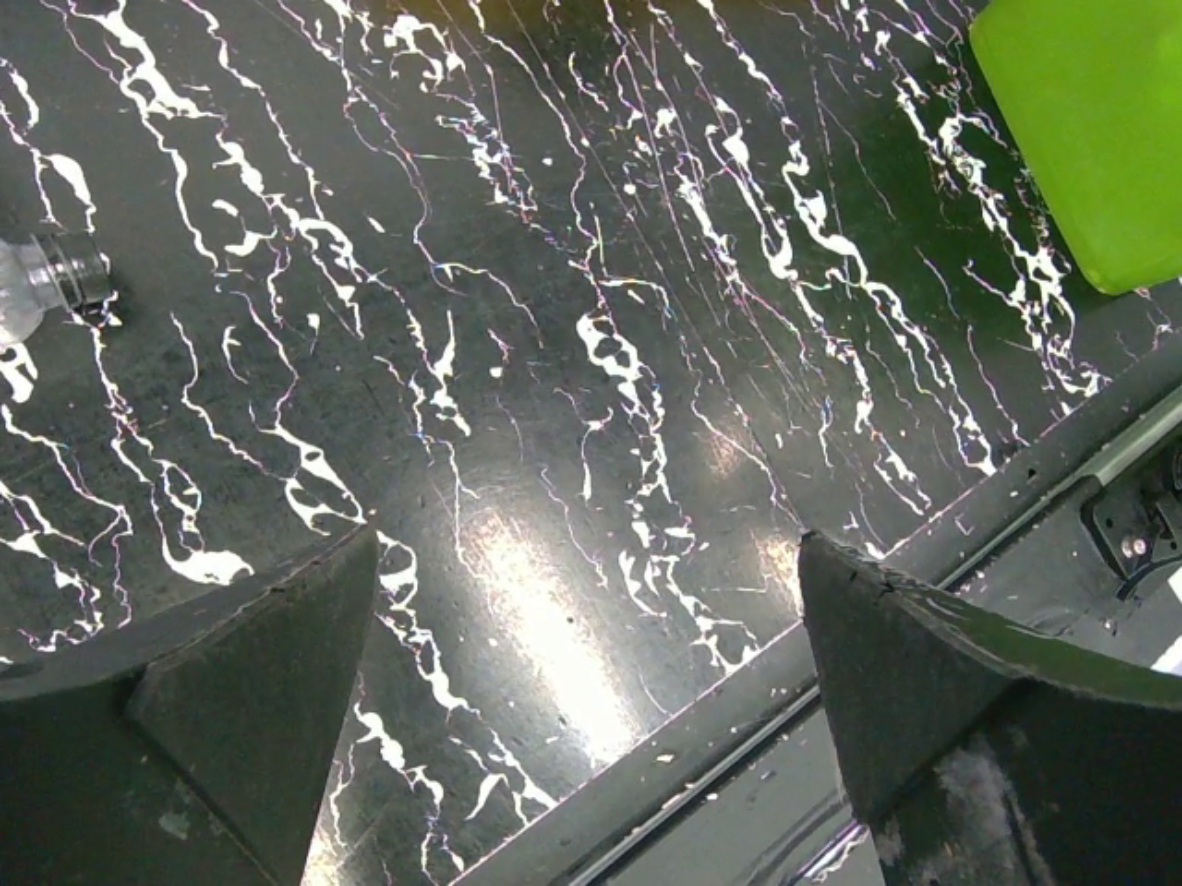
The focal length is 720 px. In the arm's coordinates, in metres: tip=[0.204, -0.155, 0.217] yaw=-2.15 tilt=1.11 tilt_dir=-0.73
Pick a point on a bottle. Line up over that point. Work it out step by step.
Bottle: at (50, 272)
Going straight down, the gripper lands at: (458, 581)
Gap right in the image ≈ -0.173 m
Gap up in the image ≈ 0.117 m
Image right, in the arm's axes = (cos(yaw), sin(yaw)) = (cos(-2.15), sin(-2.15)) = (-0.547, -0.837)
Image up, in the arm's axes = (-sin(yaw), cos(yaw)) = (0.837, -0.547)
Move = gap right · image right + gap up · image up = -0.173 · (-0.547, -0.837) + 0.117 · (0.837, -0.547) = (0.193, 0.081) m
Target = tip + move = (0.204, -0.155) + (0.193, 0.081) = (0.397, -0.074) m
Length of the move = √(0.193² + 0.081²) = 0.209 m
Lined up to begin with (within 0.02 m)? 0.209 ≥ 0.02, so no
